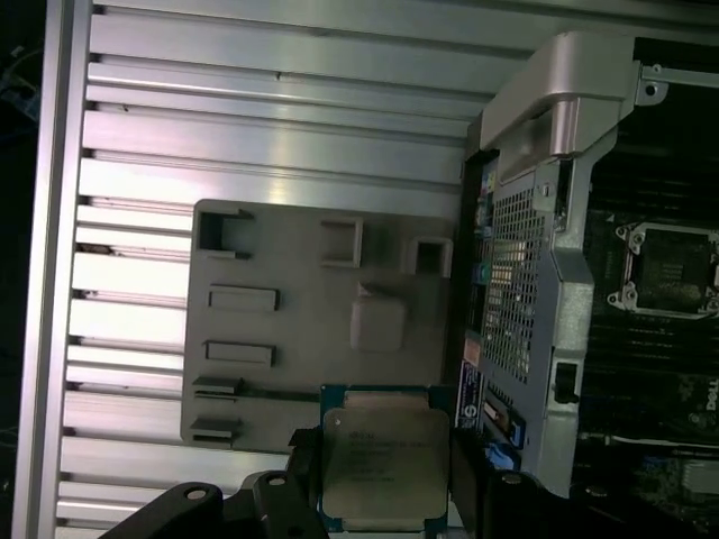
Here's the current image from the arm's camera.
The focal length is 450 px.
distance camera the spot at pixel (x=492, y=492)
In this image, the depth of the spot at pixel (x=492, y=492) is roughly 4.1 in.

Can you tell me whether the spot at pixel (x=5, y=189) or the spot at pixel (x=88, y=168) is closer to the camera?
Between the spot at pixel (x=5, y=189) and the spot at pixel (x=88, y=168), the one more in the foreground is the spot at pixel (x=88, y=168).

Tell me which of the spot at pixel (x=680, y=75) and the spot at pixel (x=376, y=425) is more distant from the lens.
In this photo, of the spot at pixel (x=680, y=75) and the spot at pixel (x=376, y=425), the more distant one is the spot at pixel (x=680, y=75).

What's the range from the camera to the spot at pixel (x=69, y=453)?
The spot at pixel (x=69, y=453) appears at a camera distance of 14.9 in.

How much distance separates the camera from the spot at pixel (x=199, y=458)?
Seen from the camera, the spot at pixel (x=199, y=458) lies at a depth of 15.0 in.

